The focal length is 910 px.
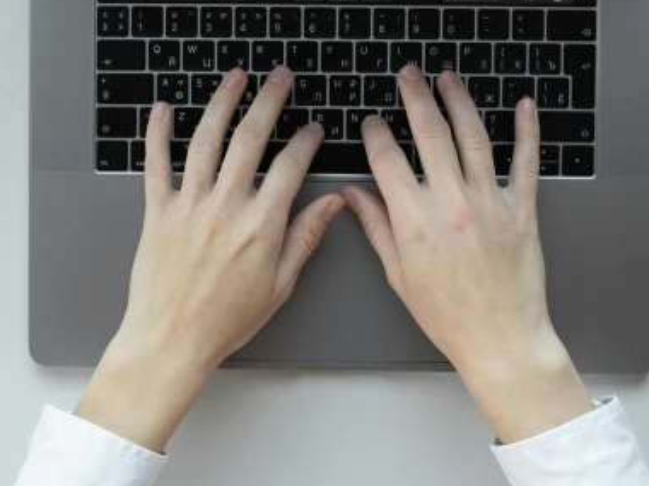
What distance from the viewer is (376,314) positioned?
0.73m

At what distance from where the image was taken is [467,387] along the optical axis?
2.35ft

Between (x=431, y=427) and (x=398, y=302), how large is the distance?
4.6 inches

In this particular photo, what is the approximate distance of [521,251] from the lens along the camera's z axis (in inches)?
27.4

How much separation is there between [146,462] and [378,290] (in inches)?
8.8

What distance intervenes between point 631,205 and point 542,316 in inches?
4.8

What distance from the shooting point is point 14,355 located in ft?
2.52

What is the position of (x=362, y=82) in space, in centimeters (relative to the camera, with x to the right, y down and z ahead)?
(3, -13, 73)

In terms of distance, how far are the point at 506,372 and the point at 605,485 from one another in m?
0.10

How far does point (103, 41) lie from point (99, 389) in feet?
0.90

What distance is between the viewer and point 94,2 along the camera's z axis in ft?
2.38

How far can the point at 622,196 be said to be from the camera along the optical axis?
73 centimetres

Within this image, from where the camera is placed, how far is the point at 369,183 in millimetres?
728

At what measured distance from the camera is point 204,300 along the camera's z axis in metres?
0.69

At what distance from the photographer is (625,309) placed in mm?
733

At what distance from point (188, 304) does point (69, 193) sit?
0.14 metres

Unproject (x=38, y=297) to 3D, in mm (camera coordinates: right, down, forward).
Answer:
(-232, 44, 734)

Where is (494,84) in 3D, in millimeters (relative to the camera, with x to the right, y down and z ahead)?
(136, -127, 730)
